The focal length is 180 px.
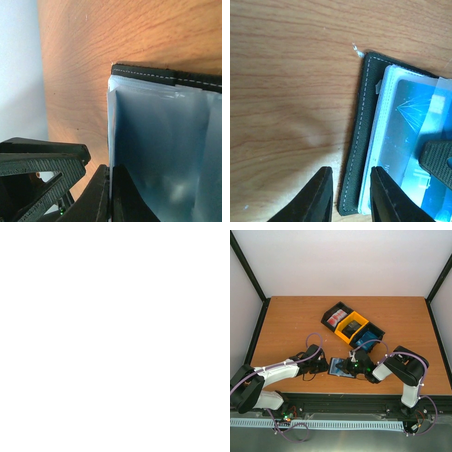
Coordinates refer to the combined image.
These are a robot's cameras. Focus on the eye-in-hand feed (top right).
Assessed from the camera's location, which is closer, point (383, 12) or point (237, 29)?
point (237, 29)

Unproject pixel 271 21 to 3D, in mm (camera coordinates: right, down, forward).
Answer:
(-34, -43, 90)

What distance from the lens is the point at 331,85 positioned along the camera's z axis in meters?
0.107

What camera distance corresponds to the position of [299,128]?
0.335 ft

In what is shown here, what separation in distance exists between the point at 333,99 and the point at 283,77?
0.100 feet

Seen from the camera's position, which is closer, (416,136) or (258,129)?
(258,129)

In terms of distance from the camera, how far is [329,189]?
9.1cm

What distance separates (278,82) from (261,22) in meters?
0.029

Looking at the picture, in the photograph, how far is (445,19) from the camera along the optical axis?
0.461ft

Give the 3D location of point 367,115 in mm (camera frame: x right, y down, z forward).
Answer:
(17, 3, 115)

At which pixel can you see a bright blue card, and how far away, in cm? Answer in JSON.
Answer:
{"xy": [425, 138], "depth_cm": 11.5}

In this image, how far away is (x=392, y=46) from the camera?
0.122 meters

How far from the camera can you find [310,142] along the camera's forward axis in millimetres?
106

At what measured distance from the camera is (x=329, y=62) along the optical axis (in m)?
0.105

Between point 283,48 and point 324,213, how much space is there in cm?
8.1

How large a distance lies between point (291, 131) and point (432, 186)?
0.324 ft

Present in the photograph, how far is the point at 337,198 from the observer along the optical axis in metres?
0.117
